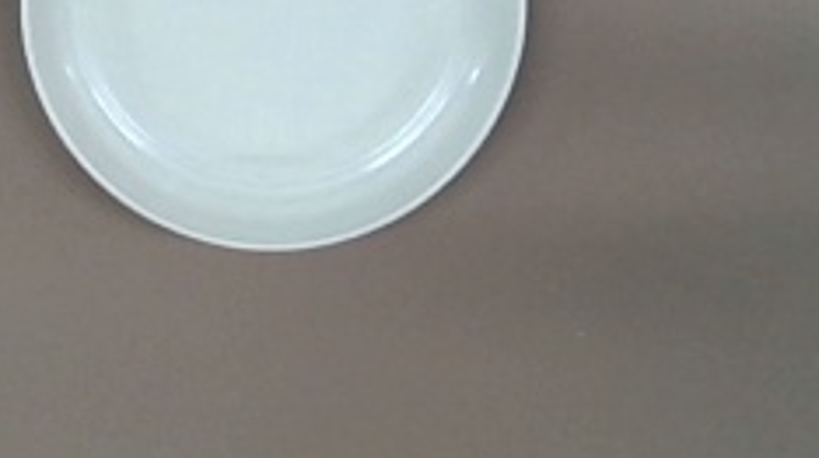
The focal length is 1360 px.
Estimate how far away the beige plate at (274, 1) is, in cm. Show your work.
Physical span ~ 20.0 cm
Opposite edges: (19, 3), (526, 3)
Apparent span = 526 - 19 = 507 px
Depth = focal length * physical span / apparent span = 1360 * 20.0 / 507 = 53.6 cm
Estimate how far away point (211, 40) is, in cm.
55.4
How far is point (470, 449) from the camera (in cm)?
60.3
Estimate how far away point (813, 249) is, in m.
0.585
